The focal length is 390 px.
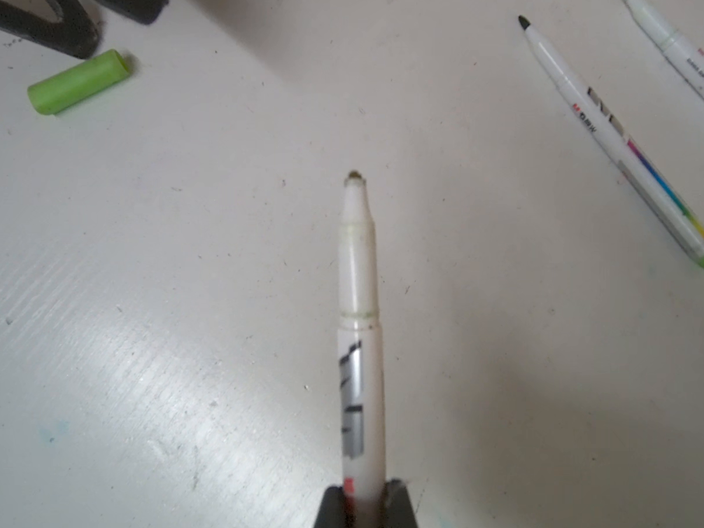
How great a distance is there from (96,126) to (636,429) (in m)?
0.275

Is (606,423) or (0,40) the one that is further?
(0,40)

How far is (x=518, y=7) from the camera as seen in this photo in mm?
192

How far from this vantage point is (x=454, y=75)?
0.616ft

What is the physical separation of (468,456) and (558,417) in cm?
4.2

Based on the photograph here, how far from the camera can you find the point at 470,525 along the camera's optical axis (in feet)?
0.527

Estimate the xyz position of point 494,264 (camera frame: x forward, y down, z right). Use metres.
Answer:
(0.175, 0.001, 0.065)

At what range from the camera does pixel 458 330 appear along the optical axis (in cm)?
17.2

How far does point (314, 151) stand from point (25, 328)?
0.149 metres

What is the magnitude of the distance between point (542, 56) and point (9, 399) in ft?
0.918

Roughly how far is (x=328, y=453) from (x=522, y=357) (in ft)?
0.308

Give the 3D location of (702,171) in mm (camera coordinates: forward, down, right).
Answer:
(178, -40, 162)

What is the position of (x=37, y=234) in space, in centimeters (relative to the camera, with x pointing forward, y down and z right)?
(18.4, -1.2, -14.3)

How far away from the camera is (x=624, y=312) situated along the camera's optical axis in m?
0.170

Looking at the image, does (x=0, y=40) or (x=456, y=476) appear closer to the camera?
(x=456, y=476)

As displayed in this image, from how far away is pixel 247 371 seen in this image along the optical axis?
0.172m

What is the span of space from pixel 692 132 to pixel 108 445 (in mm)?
295

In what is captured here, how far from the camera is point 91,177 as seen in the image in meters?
0.186

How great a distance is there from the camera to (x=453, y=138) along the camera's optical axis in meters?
0.184

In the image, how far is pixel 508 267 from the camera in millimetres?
175
